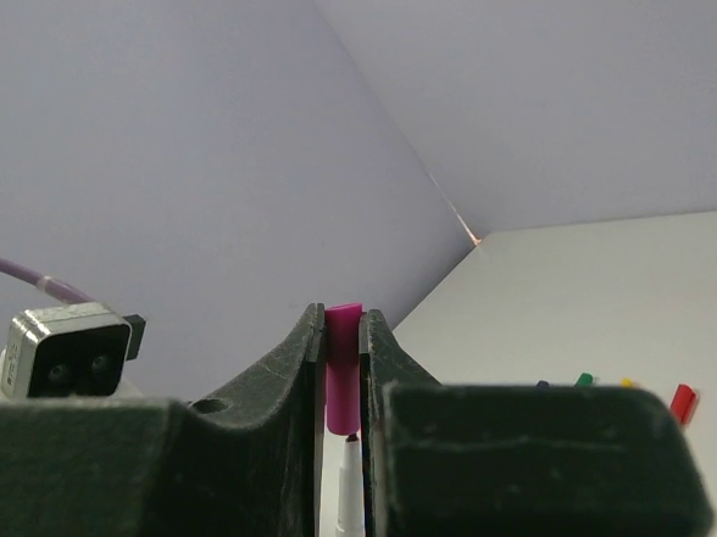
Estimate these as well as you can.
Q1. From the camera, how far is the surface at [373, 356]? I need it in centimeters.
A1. 10.1 centimetres

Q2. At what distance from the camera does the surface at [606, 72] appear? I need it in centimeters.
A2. 56.9 centimetres

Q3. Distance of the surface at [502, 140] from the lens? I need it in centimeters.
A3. 77.1 centimetres

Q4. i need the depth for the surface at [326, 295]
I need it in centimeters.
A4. 87.1 centimetres

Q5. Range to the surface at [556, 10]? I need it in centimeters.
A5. 56.2 centimetres

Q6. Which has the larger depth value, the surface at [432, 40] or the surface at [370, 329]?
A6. the surface at [432, 40]

